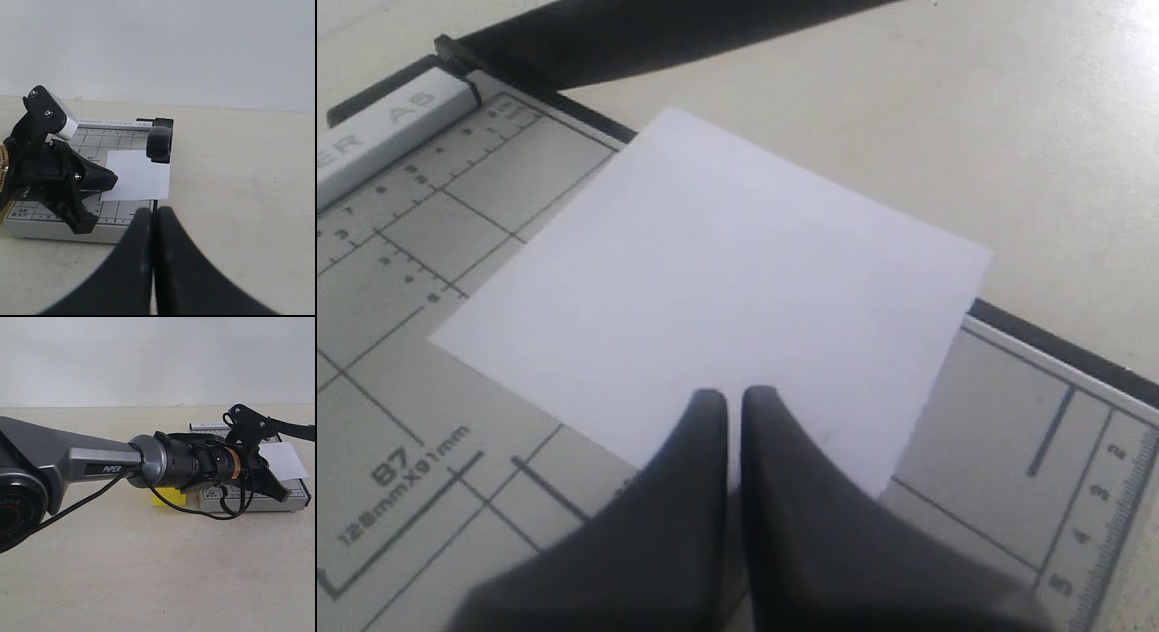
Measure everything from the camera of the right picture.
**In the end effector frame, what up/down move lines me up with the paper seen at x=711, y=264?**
In the gripper frame, the vertical correction needed to align with the paper seen at x=711, y=264 is 16 millimetres up.

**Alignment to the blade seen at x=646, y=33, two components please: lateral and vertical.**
To face the blade seen at x=646, y=33 head-on, the hand should translate 24 millimetres left and 74 millimetres up.

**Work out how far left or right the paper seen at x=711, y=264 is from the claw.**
Lining my fingers up with the paper seen at x=711, y=264 takes a sideways move of 8 millimetres left.

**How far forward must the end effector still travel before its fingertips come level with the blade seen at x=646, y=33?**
In the pointing direction, the distance still to close between the jaws and the blade seen at x=646, y=33 is 77 millimetres.

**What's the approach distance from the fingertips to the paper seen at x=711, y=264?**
Counting only the direction the gripper points, the paper seen at x=711, y=264 is ahead of the jaw tips by 66 millimetres.

